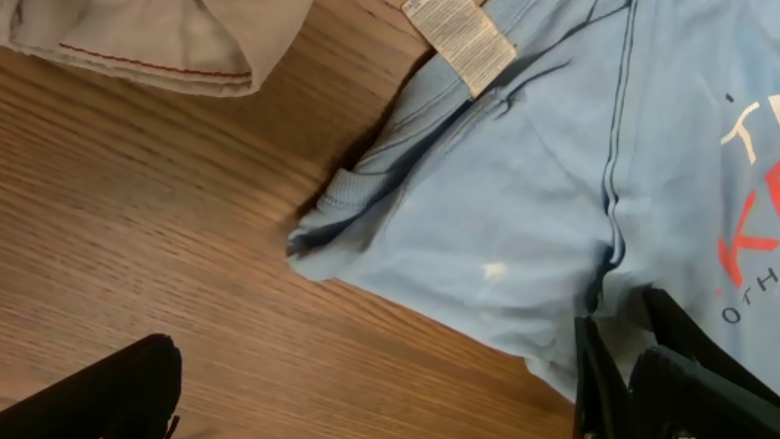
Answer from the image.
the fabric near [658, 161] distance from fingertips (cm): 20
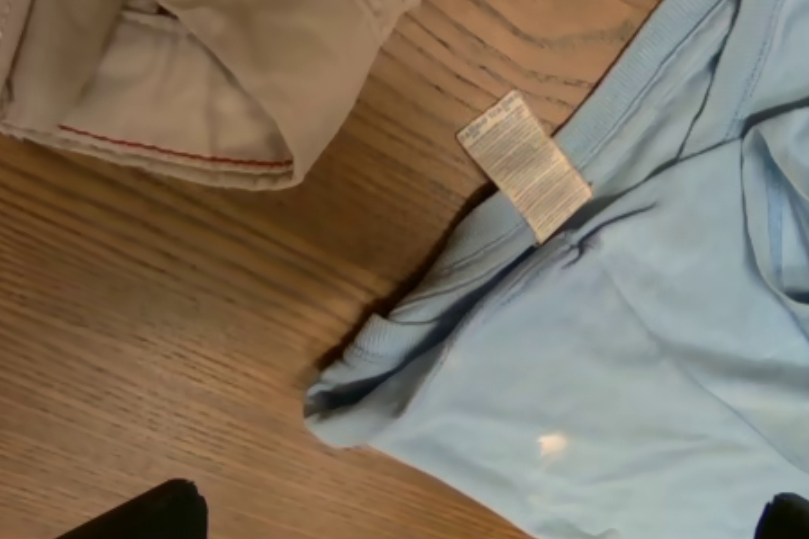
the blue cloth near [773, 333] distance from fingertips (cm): 20
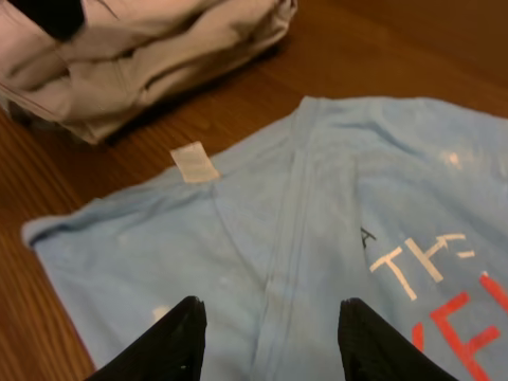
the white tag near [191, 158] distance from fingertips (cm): 21
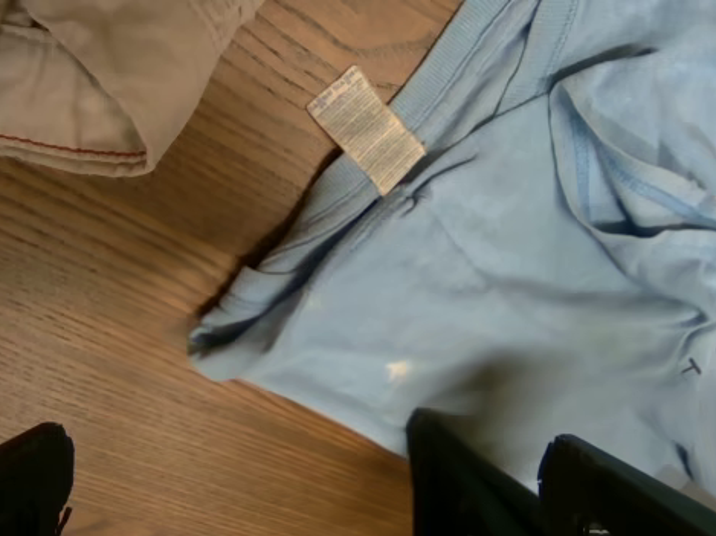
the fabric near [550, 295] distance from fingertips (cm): 20
